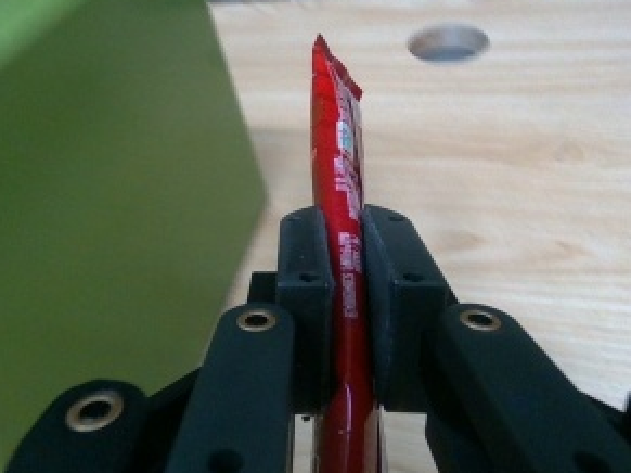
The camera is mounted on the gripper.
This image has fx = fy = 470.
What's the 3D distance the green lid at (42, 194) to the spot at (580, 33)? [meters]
0.315 m
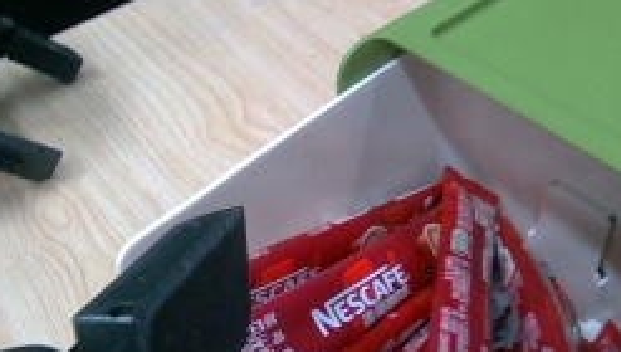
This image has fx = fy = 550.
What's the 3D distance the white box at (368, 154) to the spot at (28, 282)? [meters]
0.202 m
